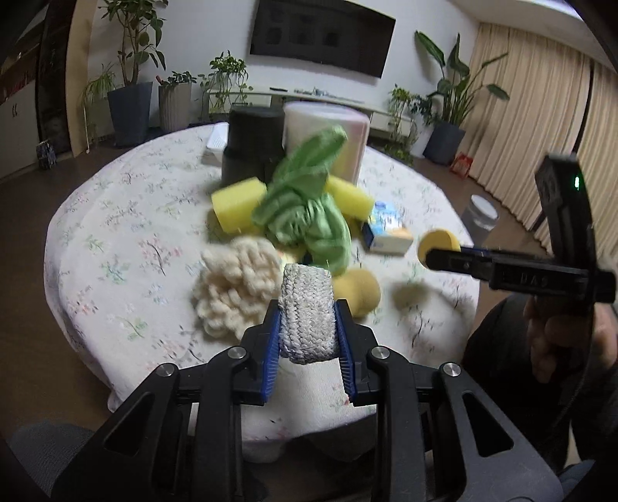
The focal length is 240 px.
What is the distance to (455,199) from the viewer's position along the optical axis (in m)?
1.749

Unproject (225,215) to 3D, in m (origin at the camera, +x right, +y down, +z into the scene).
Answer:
(-0.079, -0.031, 0.221)

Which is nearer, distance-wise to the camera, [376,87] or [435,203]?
[435,203]

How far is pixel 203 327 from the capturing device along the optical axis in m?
0.163

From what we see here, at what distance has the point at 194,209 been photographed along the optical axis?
26.6 cm

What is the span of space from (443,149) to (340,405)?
2.918 m

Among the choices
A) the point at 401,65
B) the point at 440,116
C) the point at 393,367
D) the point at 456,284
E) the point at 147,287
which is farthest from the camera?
the point at 440,116

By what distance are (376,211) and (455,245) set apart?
4.80 inches

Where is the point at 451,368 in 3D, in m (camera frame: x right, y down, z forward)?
(0.049, 0.042, 0.063)

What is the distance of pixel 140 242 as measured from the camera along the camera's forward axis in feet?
0.686

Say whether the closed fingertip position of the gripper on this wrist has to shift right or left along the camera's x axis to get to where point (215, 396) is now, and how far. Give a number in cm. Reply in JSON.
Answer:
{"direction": "left", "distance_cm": 2.6}

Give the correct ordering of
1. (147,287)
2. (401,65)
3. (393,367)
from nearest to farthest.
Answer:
(393,367), (147,287), (401,65)

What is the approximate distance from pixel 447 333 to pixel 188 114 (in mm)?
2136

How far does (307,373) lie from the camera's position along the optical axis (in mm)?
149

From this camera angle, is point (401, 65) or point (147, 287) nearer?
point (147, 287)

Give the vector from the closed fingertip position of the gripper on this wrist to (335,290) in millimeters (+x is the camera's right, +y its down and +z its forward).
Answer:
(21, -3, 42)

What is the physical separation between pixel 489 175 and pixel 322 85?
2.197m

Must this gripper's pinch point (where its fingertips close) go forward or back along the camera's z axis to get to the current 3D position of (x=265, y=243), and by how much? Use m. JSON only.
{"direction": "forward", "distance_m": 0.031}

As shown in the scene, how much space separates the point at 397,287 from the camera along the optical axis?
0.230 metres

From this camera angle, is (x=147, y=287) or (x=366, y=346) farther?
(x=147, y=287)

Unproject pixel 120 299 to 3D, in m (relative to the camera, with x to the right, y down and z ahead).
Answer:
(-0.162, 0.045, 0.157)

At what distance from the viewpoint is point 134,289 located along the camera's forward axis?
0.556 ft

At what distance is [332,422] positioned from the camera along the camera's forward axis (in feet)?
0.407

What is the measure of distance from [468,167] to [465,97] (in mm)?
857

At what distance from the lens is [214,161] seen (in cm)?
37.2

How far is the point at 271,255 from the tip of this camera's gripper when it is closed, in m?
0.047

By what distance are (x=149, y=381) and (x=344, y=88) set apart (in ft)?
8.422
